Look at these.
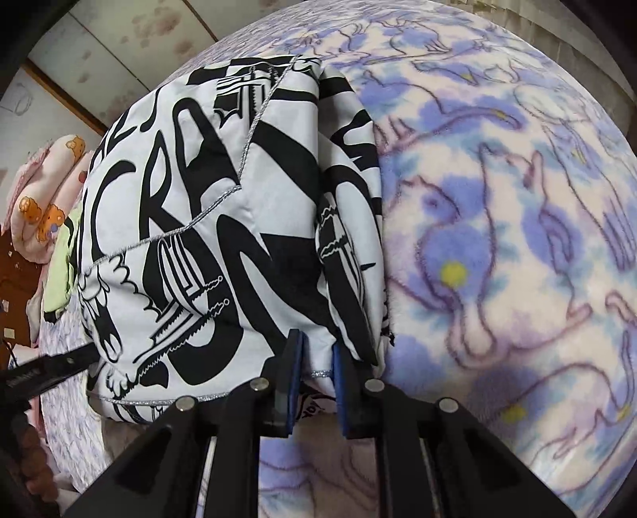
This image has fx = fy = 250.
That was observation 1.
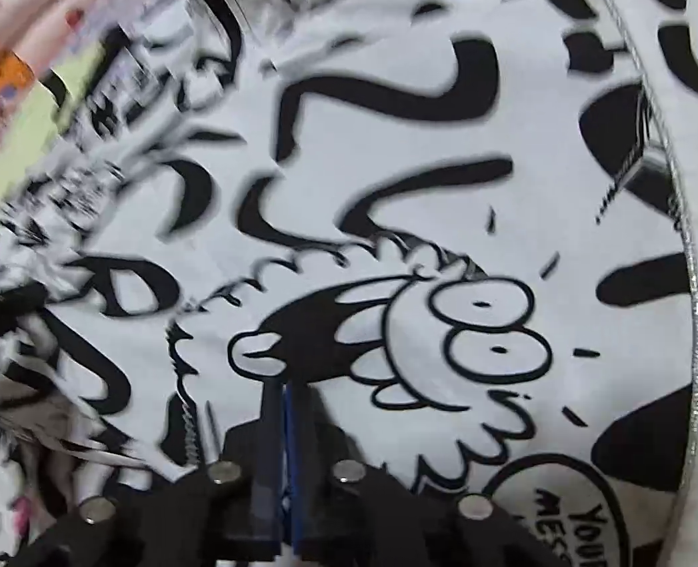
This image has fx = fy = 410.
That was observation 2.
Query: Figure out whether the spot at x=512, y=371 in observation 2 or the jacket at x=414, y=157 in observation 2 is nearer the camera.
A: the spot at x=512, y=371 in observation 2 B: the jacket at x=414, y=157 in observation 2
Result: A
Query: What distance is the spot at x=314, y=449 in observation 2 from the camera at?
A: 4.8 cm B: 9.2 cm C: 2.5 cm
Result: B
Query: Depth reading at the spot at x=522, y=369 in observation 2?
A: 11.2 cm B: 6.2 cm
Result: A
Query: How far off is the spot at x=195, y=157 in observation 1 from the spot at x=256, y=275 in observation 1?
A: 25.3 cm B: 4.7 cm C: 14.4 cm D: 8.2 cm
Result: D
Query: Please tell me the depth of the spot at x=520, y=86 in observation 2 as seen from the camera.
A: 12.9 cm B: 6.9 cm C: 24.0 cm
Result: A
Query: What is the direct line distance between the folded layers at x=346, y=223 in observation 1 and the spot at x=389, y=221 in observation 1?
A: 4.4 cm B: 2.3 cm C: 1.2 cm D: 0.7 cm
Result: B
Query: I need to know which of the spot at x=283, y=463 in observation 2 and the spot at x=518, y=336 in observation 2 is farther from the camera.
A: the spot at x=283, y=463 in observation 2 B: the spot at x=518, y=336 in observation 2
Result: B
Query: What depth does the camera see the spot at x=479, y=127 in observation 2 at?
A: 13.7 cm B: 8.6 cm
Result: A
